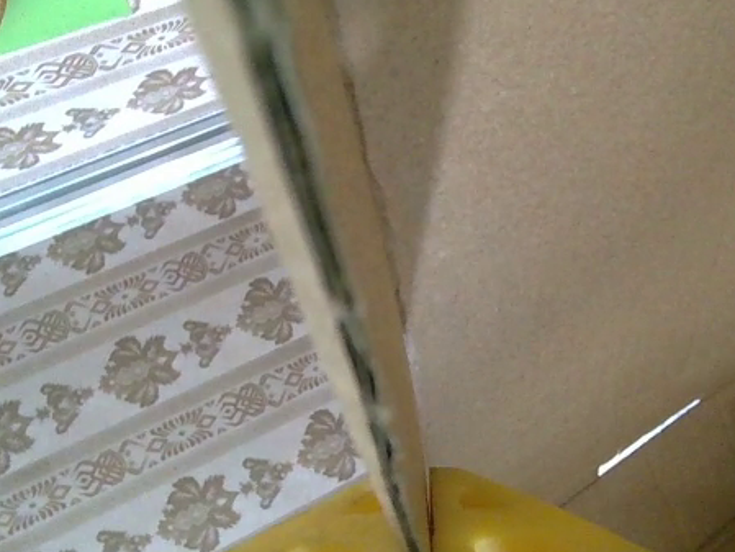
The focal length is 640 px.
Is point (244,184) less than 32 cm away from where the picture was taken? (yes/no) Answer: No.
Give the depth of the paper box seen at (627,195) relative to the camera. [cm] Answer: ~10.8 cm.
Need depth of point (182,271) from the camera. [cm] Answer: ~63.9 cm.
